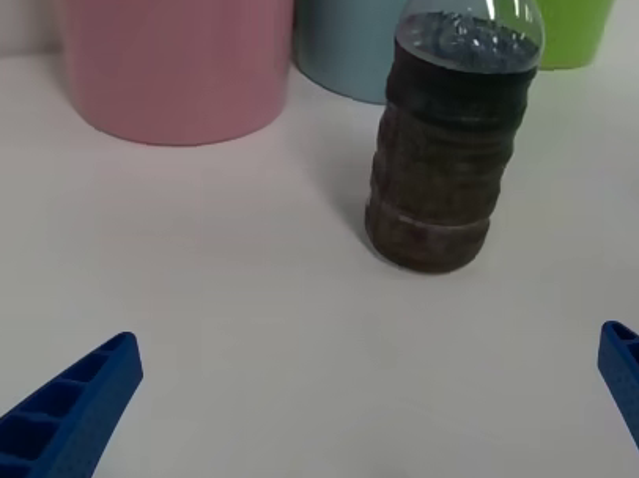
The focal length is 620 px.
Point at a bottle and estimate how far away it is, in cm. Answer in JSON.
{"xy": [454, 102], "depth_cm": 26.8}
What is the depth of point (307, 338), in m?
0.273
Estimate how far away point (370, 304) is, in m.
0.295
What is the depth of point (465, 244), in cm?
31.5
